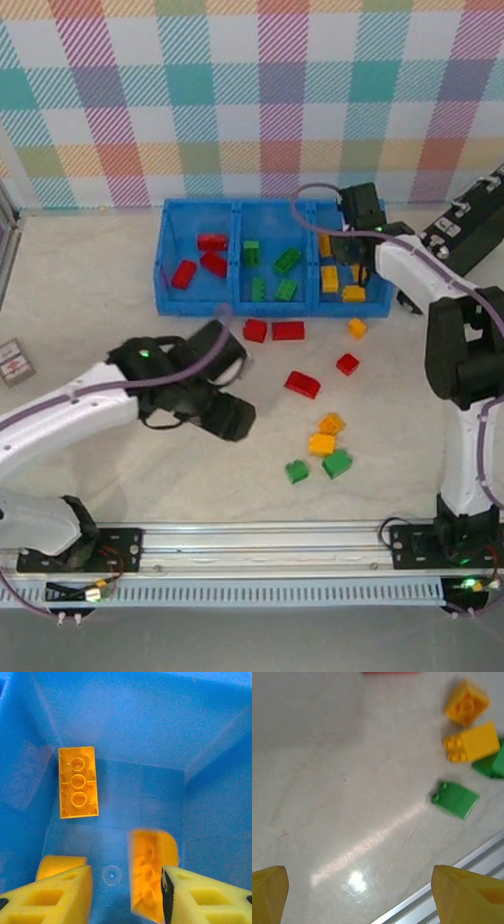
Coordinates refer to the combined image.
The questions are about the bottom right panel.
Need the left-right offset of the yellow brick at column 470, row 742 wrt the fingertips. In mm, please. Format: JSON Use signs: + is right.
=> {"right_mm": 116}
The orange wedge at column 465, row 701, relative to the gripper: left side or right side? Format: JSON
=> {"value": "right"}
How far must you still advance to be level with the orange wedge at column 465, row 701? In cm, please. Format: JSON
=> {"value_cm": 17.0}
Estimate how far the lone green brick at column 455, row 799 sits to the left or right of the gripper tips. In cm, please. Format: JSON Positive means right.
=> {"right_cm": 10.7}
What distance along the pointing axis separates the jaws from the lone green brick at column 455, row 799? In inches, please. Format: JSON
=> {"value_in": 5.3}
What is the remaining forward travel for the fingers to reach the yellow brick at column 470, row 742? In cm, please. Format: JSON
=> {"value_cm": 14.6}
